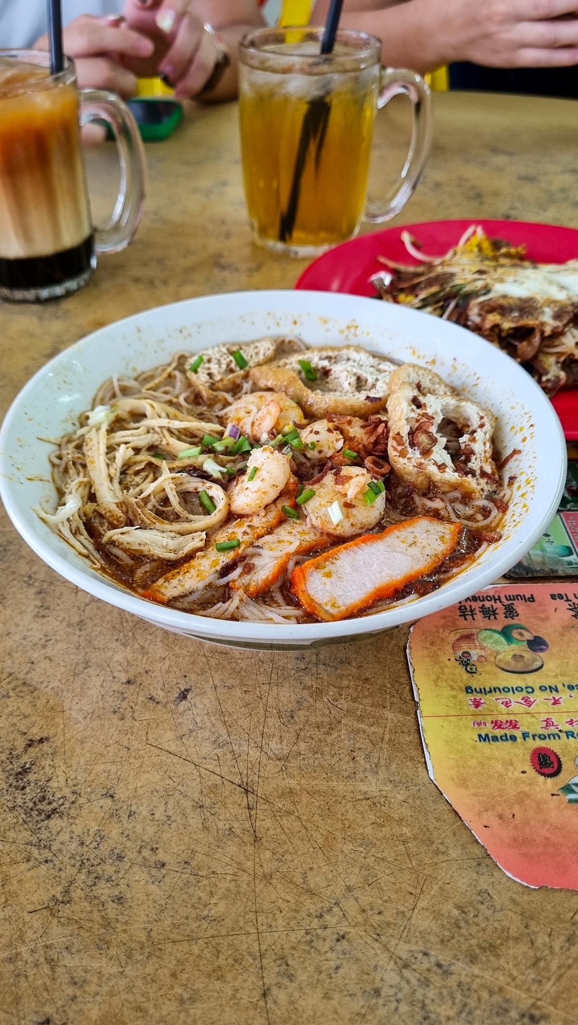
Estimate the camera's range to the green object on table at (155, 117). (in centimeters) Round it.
71

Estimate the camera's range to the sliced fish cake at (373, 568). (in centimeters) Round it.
34

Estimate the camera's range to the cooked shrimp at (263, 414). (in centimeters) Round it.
40

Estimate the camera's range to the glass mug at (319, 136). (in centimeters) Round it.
50

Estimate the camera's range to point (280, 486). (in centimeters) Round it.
37

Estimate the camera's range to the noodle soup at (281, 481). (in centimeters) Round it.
37

